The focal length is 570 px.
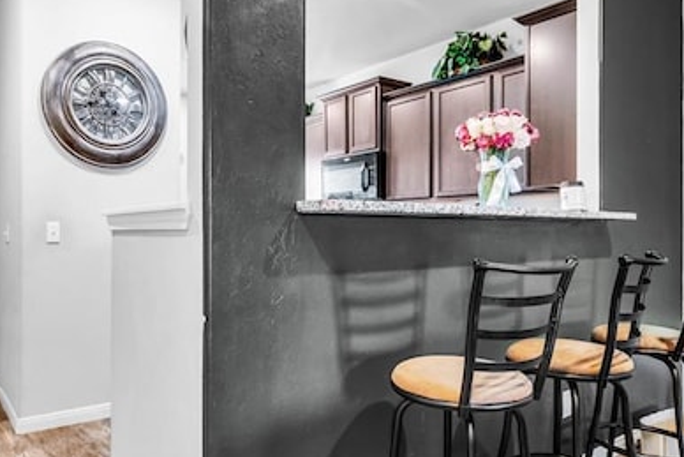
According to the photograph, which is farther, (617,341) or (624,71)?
(624,71)

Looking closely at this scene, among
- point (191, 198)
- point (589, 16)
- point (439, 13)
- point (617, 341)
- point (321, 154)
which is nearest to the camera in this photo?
point (191, 198)

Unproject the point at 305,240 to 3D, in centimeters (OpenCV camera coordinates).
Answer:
(-10, 3, 150)

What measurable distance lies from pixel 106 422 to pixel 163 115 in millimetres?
1834

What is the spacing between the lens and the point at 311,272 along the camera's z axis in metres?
1.51

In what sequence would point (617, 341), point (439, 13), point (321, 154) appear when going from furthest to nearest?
point (321, 154)
point (439, 13)
point (617, 341)

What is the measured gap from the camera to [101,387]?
311 cm

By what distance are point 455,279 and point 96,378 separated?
2237 mm

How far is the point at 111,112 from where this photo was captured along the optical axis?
3.19m

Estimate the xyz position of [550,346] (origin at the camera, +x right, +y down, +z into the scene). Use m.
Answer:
(0.51, 0.30, 1.47)

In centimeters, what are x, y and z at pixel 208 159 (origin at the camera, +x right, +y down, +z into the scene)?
(-32, -16, 132)

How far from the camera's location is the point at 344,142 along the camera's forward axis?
16.8 feet

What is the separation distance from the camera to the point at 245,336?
1378mm

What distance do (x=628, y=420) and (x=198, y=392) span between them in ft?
4.76

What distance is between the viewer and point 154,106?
11.0 ft

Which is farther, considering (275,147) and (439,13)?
(439,13)

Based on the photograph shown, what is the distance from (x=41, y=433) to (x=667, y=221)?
11.7 feet

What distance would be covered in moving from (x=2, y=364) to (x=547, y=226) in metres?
3.16

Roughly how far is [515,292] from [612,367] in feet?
1.40

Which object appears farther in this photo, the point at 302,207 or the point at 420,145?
the point at 420,145

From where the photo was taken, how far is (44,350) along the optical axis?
2890mm

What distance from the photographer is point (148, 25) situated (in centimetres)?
337

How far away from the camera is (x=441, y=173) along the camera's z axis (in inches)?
168
